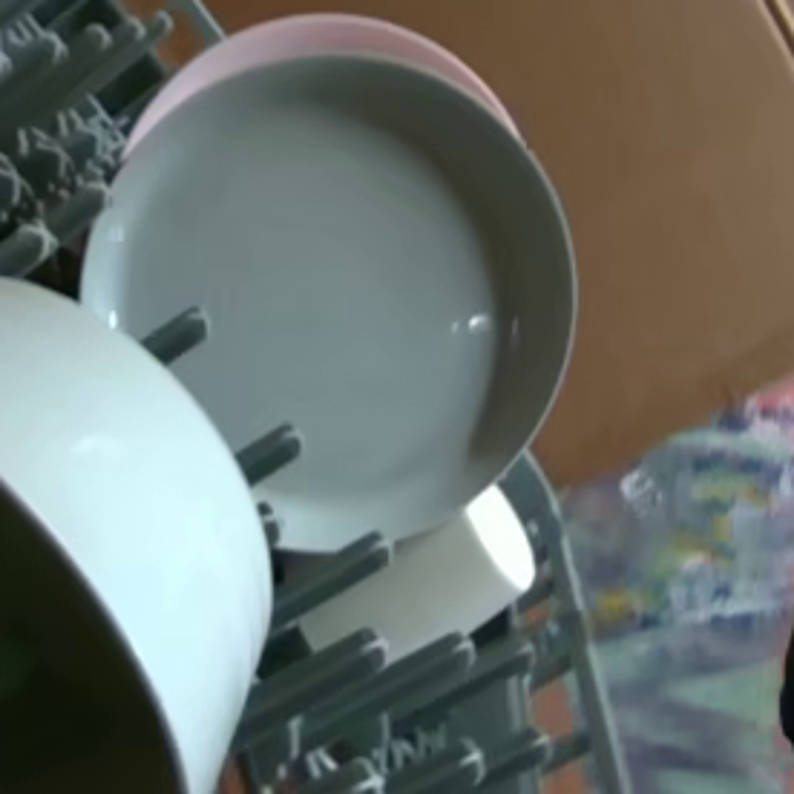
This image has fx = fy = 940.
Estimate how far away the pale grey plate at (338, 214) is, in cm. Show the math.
Actual span ≈ 18.2 cm
Edge pixels: (197, 95), (502, 466)
Apparent span = sqrt((502 - 197)^2 + (466 - 95)^2) = 480 px
Distance from the camera = focal length * actual span / apparent span = 940 * 18.2 / 480 = 35.6 cm
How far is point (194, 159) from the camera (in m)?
0.34
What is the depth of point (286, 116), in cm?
34.3
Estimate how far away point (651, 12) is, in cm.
78.7
